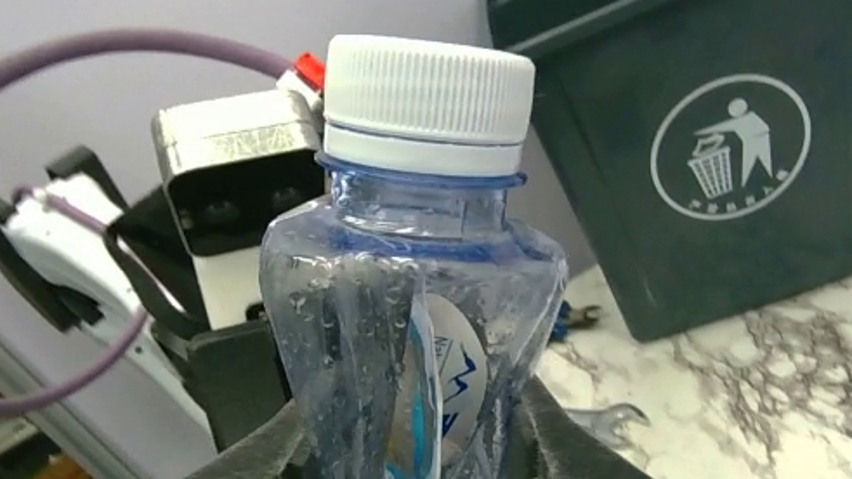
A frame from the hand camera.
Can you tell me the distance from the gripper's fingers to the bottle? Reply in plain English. It measures 5.5 centimetres.
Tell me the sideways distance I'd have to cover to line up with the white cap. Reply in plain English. It's 0.1 centimetres left.
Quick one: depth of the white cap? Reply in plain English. That's 9.6 centimetres.
